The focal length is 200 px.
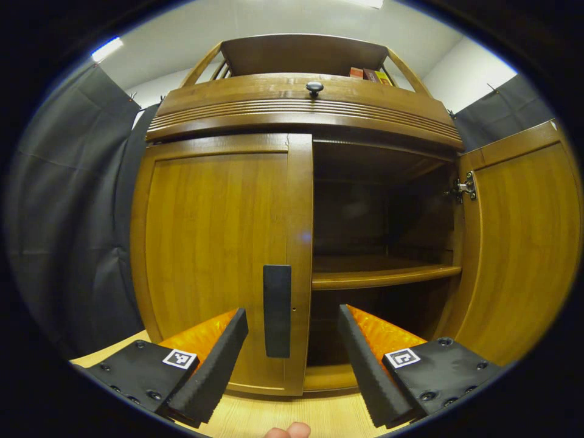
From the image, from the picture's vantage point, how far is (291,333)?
22.5 centimetres

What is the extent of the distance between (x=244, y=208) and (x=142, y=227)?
172mm

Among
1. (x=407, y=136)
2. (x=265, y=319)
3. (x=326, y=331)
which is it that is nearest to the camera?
(x=265, y=319)

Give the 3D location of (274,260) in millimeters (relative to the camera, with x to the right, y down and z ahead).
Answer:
(-23, 59, 240)

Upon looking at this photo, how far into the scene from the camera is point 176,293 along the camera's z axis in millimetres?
233

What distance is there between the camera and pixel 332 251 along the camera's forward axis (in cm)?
61.3

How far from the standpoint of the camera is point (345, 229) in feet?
2.032

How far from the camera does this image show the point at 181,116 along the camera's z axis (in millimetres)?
249

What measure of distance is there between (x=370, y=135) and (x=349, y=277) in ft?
0.800

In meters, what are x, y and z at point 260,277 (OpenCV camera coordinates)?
(-0.040, 0.085, 0.238)

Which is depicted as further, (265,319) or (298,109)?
(298,109)

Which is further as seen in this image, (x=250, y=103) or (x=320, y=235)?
(x=320, y=235)

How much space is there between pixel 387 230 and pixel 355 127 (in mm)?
468

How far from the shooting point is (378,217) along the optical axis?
0.621 metres

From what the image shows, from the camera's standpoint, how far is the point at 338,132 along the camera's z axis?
262 mm

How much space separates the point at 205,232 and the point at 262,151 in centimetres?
14.7

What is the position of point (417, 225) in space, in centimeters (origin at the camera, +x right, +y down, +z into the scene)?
(31.7, 1.7, 41.9)

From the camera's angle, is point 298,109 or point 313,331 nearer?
point 298,109

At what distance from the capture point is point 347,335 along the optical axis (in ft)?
0.351

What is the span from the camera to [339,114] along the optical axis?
0.248 m

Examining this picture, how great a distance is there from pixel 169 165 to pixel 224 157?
9.5cm

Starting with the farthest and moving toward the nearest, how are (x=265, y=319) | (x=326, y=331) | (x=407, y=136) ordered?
(x=326, y=331) → (x=407, y=136) → (x=265, y=319)

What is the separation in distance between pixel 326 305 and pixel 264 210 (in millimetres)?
518
